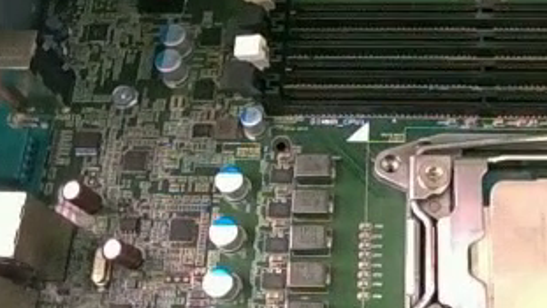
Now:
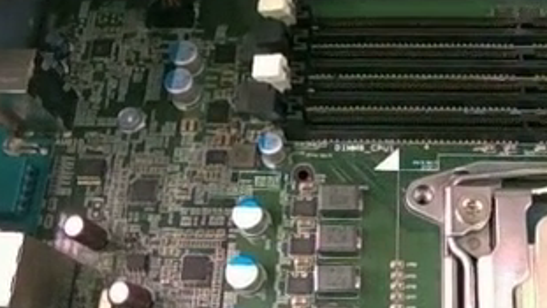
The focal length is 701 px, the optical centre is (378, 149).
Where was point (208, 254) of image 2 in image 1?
[194, 217]
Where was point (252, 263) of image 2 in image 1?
[233, 223]
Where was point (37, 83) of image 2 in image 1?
[39, 62]
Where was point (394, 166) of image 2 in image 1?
[364, 138]
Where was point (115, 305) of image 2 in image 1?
[108, 261]
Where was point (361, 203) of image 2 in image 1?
[333, 171]
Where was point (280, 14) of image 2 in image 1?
[260, 0]
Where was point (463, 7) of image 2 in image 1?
out of view
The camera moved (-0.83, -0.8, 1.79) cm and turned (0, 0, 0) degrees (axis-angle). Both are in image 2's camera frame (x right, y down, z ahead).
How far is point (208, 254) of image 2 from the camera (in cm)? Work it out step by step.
In image 1: (194, 217)
Lens distortion: small
Corrected for the turn = (194, 217) rotated by (0, 0, 0) degrees = (194, 217)
Disparity in y = 217 - 254 = -37 px
Pixels from centre = 217 - 149 = 68 px
Depth = (focal length * move down - pixels from centre * move ahead) / disparity = (701 * (-0.8) - 68 * 1.79) / (-37) = (-560.8 - 121.72) / (-37) = -682.52 / (-37) = 18.4 cm
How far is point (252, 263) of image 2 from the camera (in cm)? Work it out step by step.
In image 1: (233, 223)
Lens distortion: small
Corrected for the turn = (233, 223) rotated by (0, 0, 0) degrees = (233, 223)
Disparity in y = 223 - 263 = -40 px
Pixels from centre = 223 - 149 = 74 px
Depth = (focal length * move down - pixels from centre * move ahead) / disparity = (701 * (-0.8) - 74 * 1.79) / (-40) = (-560.8 - 132.46) / (-40) = -693.26 / (-40) = 17.3 cm
